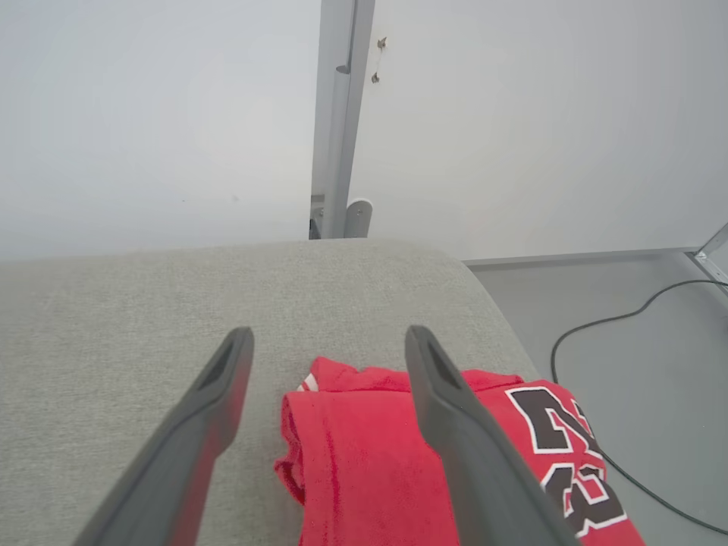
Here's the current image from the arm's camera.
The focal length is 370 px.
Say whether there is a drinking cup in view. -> No, there is no drinking cup in view.
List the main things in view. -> A red piece of fabric with black lettering, a grey work surface, a dark cable, a grey post, white panels and two gripper fingers are in view.
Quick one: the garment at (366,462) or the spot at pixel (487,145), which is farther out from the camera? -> The spot at pixel (487,145).
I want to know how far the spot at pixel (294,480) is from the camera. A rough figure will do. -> Roughly 199 millimeters.
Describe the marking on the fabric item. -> It has bold black characters outlined in white.
